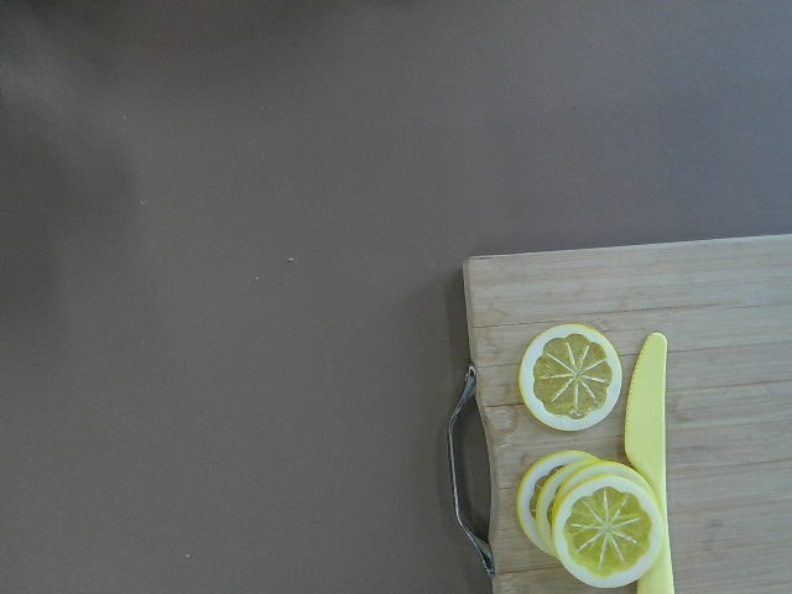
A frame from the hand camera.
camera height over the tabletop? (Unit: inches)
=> roughly 13.2 inches
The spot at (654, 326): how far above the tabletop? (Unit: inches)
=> roughly 0.7 inches
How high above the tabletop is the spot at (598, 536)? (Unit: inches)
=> roughly 1.3 inches
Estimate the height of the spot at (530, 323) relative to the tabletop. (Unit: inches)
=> roughly 0.7 inches
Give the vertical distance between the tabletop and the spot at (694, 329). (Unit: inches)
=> roughly 0.7 inches
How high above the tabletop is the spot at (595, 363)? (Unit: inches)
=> roughly 0.9 inches
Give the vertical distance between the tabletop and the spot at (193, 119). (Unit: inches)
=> roughly 0.0 inches
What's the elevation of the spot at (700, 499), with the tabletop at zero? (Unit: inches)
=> roughly 0.7 inches
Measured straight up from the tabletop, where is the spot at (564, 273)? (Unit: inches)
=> roughly 0.7 inches
